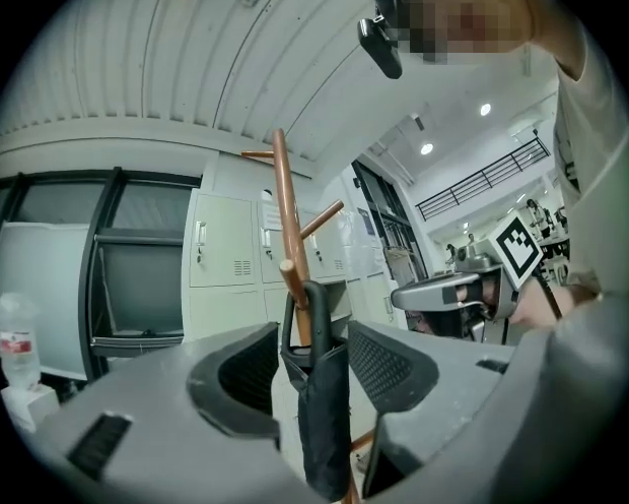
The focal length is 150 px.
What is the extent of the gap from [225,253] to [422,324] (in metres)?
0.667

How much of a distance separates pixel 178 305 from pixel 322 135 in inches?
85.98

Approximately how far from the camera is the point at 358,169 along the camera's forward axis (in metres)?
3.965

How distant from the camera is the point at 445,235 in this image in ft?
17.417

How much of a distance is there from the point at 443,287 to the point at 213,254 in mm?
689

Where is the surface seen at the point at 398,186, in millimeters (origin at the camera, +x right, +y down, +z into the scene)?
(3442, -2679, 5549)

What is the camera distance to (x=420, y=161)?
16.499 ft

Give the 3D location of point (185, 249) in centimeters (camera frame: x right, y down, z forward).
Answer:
(-50.0, -0.7, 49.0)

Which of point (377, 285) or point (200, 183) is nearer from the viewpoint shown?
point (377, 285)

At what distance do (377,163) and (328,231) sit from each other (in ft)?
16.590

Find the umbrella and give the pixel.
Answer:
(322,426)

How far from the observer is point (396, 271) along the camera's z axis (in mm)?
2373

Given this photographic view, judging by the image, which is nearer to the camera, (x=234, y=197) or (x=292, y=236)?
(x=292, y=236)

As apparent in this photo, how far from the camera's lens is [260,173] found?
1.429 m

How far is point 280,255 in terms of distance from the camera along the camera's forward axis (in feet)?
2.434

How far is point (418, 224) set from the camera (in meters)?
5.109

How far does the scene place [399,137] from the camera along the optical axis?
157.01 inches

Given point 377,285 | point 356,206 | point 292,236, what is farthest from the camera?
point 356,206
